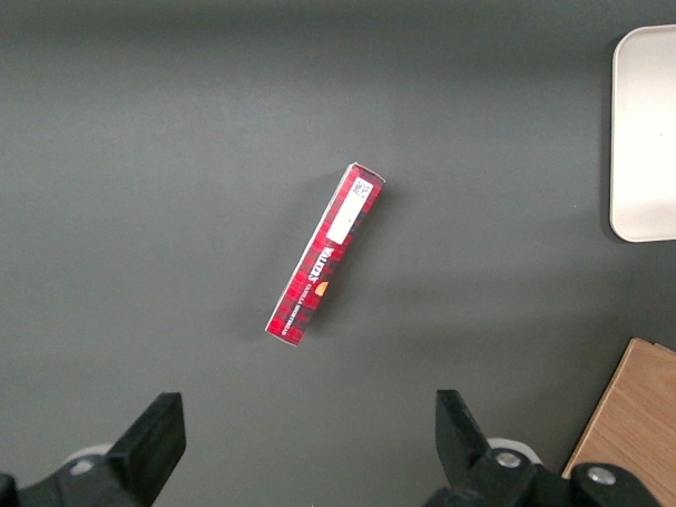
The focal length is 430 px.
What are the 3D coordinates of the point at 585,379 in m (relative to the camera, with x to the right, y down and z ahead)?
(0.340, 0.173, 0.590)

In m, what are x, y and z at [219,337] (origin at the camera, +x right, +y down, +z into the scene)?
(-0.157, 0.112, 0.575)

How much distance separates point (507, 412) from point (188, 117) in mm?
578

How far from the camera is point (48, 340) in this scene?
0.57m

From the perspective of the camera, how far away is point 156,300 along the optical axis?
1.855ft

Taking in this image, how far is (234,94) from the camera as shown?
0.53 meters

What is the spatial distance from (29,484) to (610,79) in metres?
0.97

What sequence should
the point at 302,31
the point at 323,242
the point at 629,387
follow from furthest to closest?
the point at 629,387 > the point at 302,31 > the point at 323,242

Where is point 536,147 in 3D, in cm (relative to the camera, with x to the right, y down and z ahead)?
(25.0, -13.3, 54.3)

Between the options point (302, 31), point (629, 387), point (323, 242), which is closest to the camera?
point (323, 242)

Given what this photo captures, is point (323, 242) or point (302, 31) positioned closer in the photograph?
point (323, 242)

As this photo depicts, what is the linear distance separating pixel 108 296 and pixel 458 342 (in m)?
0.47

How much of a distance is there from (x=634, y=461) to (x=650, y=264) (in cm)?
25.2

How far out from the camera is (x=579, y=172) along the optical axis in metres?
0.55

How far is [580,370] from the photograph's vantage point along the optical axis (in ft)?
1.93

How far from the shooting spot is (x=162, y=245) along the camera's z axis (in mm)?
555

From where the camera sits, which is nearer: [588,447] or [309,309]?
[309,309]

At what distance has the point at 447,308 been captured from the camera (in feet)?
1.88

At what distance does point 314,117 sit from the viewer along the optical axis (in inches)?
20.98

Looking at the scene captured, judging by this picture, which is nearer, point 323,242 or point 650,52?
point 323,242

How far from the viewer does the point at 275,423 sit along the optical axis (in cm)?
59.6

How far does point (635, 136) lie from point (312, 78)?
0.41 meters

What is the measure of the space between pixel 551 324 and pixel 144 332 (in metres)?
0.55
